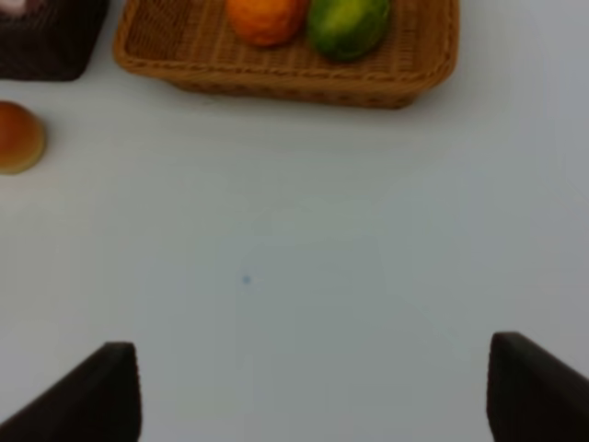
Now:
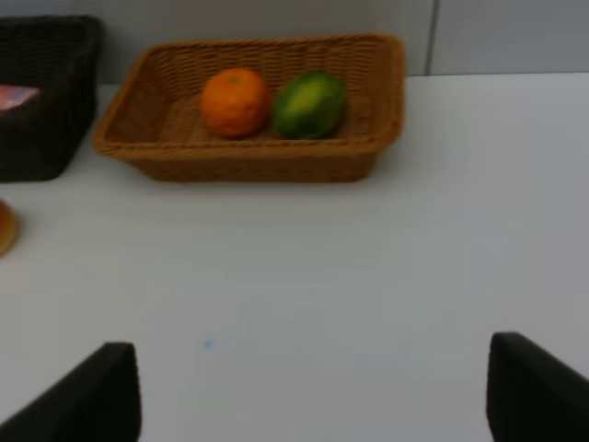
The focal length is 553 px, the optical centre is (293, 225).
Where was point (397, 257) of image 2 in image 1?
[431, 204]
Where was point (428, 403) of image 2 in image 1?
[446, 363]
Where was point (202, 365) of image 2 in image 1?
[230, 305]
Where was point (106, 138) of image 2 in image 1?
[127, 51]
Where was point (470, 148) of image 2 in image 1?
[525, 75]
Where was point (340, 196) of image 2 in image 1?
[377, 126]
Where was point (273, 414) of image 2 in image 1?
[298, 361]
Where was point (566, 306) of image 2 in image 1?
out of view
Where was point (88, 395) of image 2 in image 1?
on the gripper
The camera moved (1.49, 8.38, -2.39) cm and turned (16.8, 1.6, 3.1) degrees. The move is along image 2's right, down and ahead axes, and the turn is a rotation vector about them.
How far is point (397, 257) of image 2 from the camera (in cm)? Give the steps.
Match in image 1: (431, 204)
Lens distortion: small
Corrected for the turn = (431, 204) rotated by (-16.8, -1.6, -3.1) degrees = (422, 361)
Shift in y = 361 − 257 = 104 px
Pixels from centre = 361 − 225 = 136 px
Depth = (focal length × move down − pixels from centre × move ahead) ÷ shift = (553 × 8.38 − 136 × (-2.39)) ÷ 104 = (4634.14 − (-325.04)) ÷ 104 = 4959.18 ÷ 104 = 47.7 cm
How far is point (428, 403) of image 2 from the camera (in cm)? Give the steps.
Match in image 1: (446, 363)
Lens distortion: small
Corrected for the turn = (446, 363) rotated by (-16.8, -1.6, -3.1) degrees = (460, 543)
Shift in y = 543 − 403 = 140 px
Pixels from centre = 543 − 225 = 318 px
Depth = (focal length × move down − pixels from centre × move ahead) ÷ shift = (553 × 8.38 − 318 × (-2.39)) ÷ 140 = (4634.14 − (-760.02)) ÷ 140 = 5394.16 ÷ 140 = 38.5 cm
